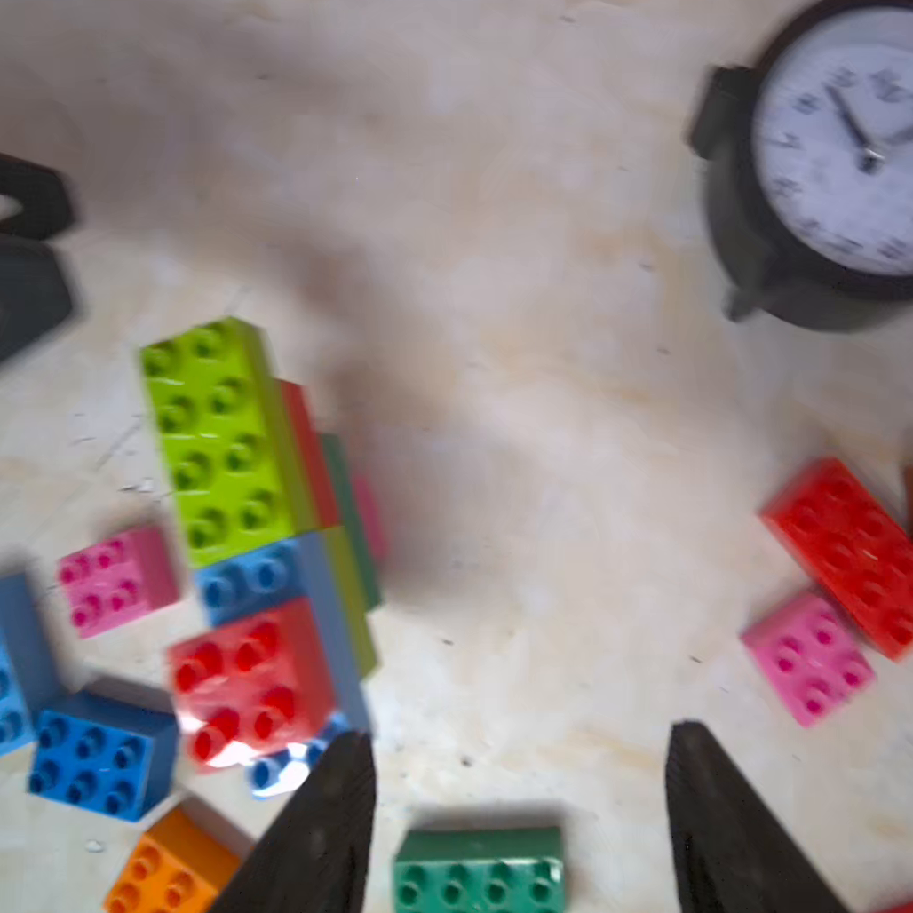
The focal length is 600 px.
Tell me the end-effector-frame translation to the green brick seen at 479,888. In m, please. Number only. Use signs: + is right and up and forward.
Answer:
-0.013, -0.146, 0.065
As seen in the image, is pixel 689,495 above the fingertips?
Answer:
yes
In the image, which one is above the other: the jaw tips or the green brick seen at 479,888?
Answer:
the jaw tips
